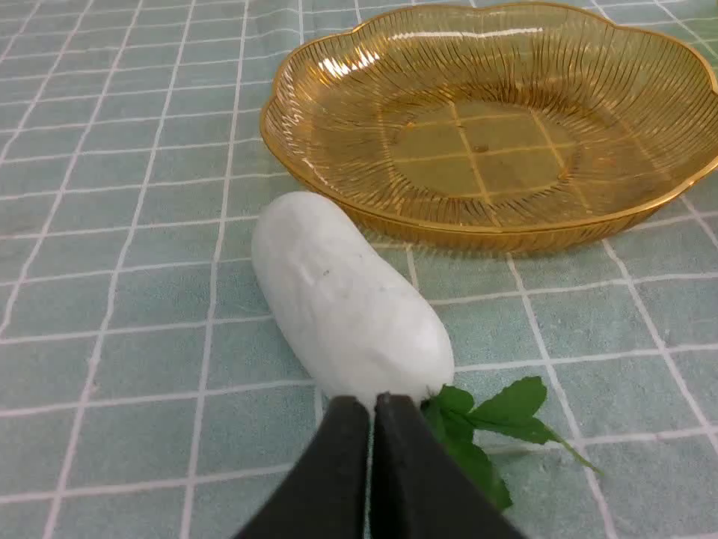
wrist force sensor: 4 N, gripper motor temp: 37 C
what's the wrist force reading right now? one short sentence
The wrist force sensor reads 4 N.
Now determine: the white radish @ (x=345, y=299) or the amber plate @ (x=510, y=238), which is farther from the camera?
the amber plate
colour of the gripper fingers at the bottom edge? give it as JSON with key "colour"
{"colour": "black"}
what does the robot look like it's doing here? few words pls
picking up the white vegetable-like object
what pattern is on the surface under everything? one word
grid
